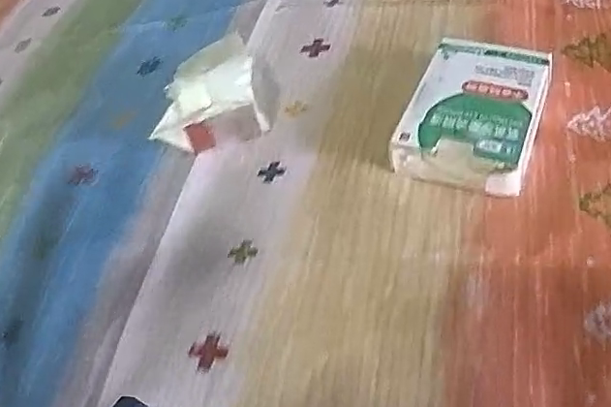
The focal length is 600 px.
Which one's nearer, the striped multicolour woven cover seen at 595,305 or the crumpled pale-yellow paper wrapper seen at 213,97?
The striped multicolour woven cover
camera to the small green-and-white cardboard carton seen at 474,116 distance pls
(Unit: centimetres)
31.6 cm
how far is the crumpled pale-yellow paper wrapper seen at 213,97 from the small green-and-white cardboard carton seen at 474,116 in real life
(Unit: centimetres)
15.0 cm
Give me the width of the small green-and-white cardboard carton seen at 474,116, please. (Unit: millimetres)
73 mm
